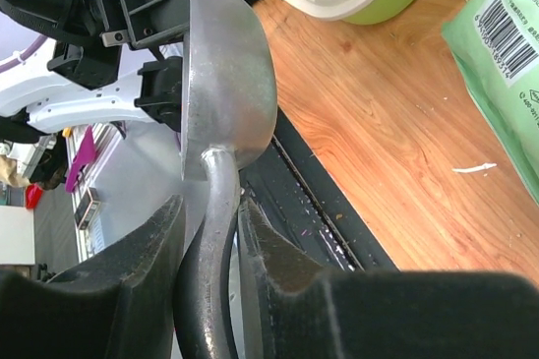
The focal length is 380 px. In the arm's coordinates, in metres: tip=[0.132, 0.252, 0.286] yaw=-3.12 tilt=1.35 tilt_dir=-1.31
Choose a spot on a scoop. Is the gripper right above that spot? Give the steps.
Scoop: at (228, 84)
Going straight down, the gripper lands at: (453, 262)
Error right in the image ≈ 0.019 m (measured in the arm's xy plane; from this camera angle, the point appears left of the landing spot)
Error up in the image ≈ 0.043 m
Image right, in the arm's axes = (cos(yaw), sin(yaw)) = (cos(-3.12), sin(-3.12)) = (-1.000, -0.022)
Image up, in the arm's axes = (-sin(yaw), cos(yaw)) = (0.022, -1.000)
Move = error right * image right + error up * image up = 0.019 * (-1.000, -0.022) + 0.043 * (0.022, -1.000) = (-0.018, -0.043) m
Target = tip + move = (0.132, 0.252) + (-0.018, -0.043) = (0.114, 0.209) m
Distance to move = sqrt((-0.018)^2 + (-0.043)^2) = 0.047 m
Lined up (within 0.02 m)? 0.047 >= 0.02, so no
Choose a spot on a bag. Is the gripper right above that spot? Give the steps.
Bag: at (496, 37)
Going straight down, the gripper lands at: (453, 262)
Error right in the image ≈ 0.081 m
Error up in the image ≈ 0.151 m
Image right, in the arm's axes = (cos(yaw), sin(yaw)) = (cos(-3.12), sin(-3.12)) = (-1.000, -0.022)
Image up, in the arm's axes = (-sin(yaw), cos(yaw)) = (0.022, -1.000)
Move = error right * image right + error up * image up = 0.081 * (-1.000, -0.022) + 0.151 * (0.022, -1.000) = (-0.078, -0.153) m
Target = tip + move = (0.132, 0.252) + (-0.078, -0.153) = (0.054, 0.099) m
Distance to move = sqrt((-0.078)^2 + (-0.153)^2) = 0.172 m
Lined up (within 0.02 m)? 0.172 >= 0.02, so no
